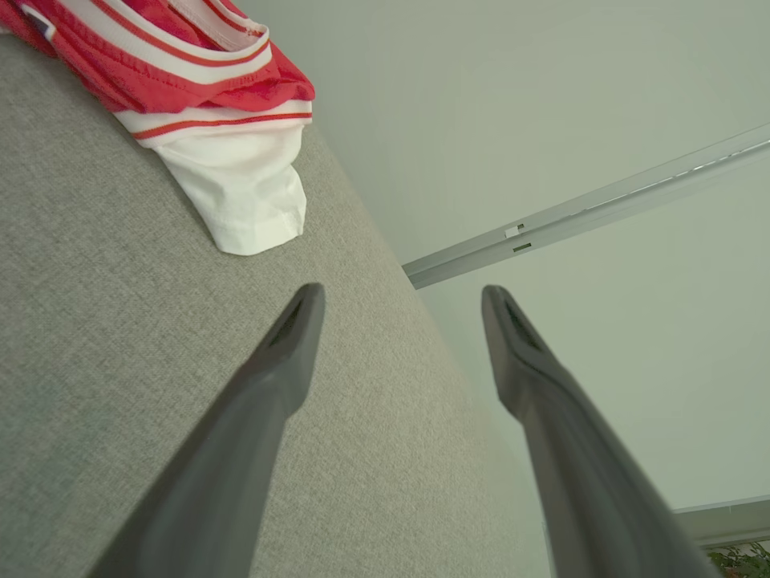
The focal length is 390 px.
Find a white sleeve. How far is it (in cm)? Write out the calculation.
Location: (241, 193)
Opposite edges: (227, 134), (239, 255)
Apparent span = sqrt((239 - 227)**2 + (255 - 134)**2) = 122 px
Physical span ~ 6.5 cm
Distance from the camera = focal length * physical span / apparent span = 390 * 6.5 / 122 = 20.8 cm
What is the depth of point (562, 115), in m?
0.619
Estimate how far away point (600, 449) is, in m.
0.064
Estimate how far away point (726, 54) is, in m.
0.544
